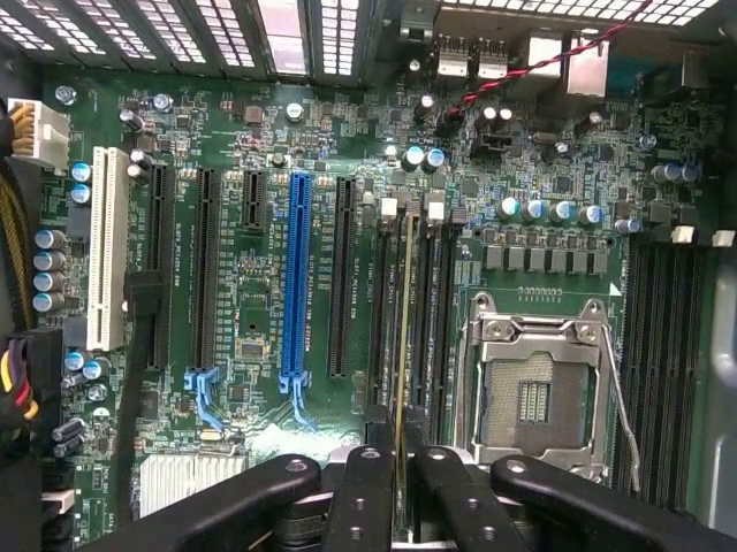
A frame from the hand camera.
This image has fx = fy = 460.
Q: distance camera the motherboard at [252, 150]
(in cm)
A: 20.5 cm
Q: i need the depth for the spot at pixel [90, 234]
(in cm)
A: 19.7 cm
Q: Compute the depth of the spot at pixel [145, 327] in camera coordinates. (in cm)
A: 18.8 cm
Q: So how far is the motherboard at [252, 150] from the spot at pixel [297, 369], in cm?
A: 10.1 cm
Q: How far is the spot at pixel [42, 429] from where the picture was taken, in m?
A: 0.190 m
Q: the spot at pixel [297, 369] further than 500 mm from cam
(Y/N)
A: N
